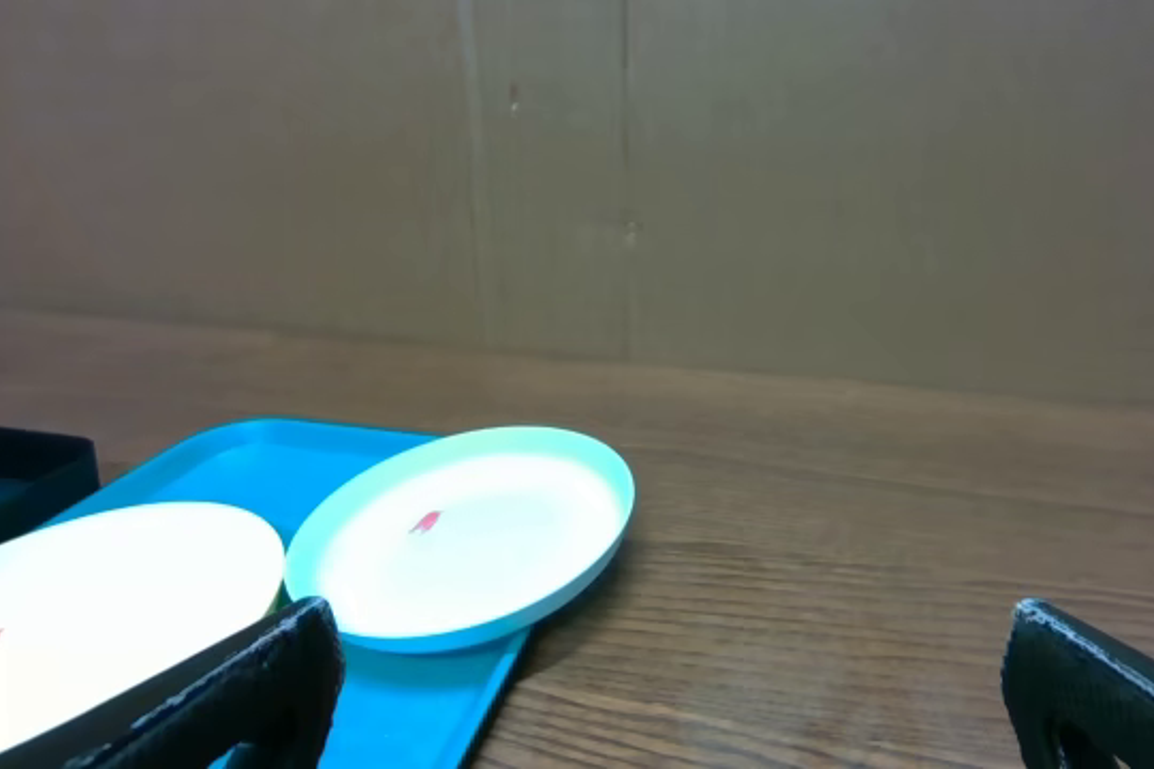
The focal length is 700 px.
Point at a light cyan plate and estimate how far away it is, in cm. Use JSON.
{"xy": [464, 537], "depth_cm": 39.8}
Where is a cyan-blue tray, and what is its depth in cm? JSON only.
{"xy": [263, 466], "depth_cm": 48.0}
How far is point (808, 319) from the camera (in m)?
0.606
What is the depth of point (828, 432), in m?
0.538
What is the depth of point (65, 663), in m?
0.318
